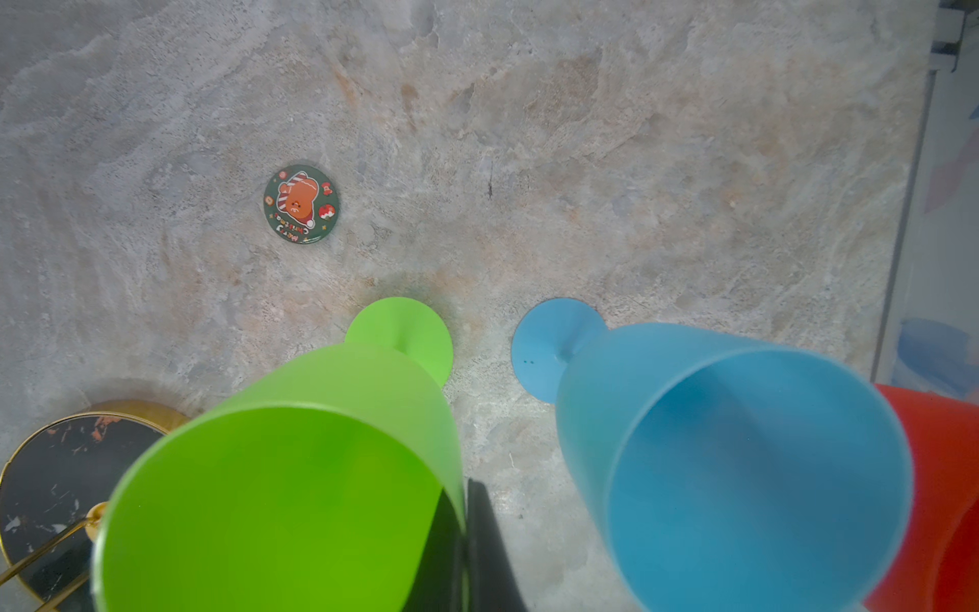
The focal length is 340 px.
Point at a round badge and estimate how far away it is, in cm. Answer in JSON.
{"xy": [301, 202], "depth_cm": 23.3}
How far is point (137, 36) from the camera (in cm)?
22.5
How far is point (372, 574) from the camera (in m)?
0.117
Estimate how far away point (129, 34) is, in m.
0.225
